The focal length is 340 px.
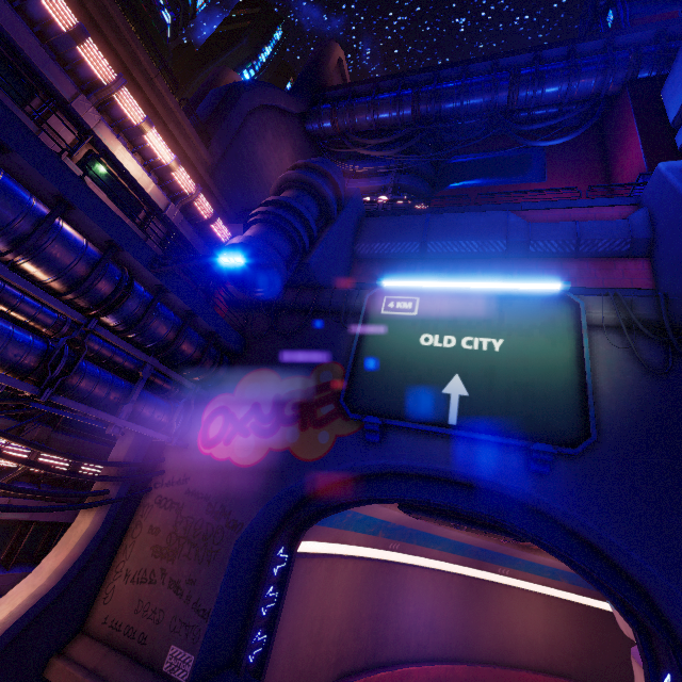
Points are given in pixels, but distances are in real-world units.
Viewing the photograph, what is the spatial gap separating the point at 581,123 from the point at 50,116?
39.6 m

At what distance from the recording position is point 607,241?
15.0 meters

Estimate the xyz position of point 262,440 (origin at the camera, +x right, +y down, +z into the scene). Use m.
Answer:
(-3.00, 3.82, 13.06)

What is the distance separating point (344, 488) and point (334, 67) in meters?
44.9

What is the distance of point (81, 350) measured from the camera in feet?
32.5

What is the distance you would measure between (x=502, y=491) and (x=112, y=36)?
24669mm

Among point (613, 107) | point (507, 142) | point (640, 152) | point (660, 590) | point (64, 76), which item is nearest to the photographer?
point (660, 590)

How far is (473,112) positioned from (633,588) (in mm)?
34534

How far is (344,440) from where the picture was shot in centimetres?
1220

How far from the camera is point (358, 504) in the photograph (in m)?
15.4

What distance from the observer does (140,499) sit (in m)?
13.2

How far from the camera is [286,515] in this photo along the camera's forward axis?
13648mm

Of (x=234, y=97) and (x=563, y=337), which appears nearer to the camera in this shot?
(x=563, y=337)

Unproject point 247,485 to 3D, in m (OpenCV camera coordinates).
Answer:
(-3.38, 5.23, 12.35)

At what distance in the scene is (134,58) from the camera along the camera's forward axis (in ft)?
55.3

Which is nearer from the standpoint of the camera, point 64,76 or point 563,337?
point 563,337

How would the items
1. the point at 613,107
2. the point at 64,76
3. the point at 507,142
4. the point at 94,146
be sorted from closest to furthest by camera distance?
the point at 64,76 < the point at 94,146 < the point at 613,107 < the point at 507,142

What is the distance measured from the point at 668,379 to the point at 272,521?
14.1m

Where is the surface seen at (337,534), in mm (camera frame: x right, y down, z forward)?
(-218, 11291, 19906)

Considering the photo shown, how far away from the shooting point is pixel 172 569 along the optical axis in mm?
11617

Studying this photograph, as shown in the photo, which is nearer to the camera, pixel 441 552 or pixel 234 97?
pixel 234 97

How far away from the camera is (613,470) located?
9.68 m

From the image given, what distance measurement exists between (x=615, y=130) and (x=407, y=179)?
16541mm
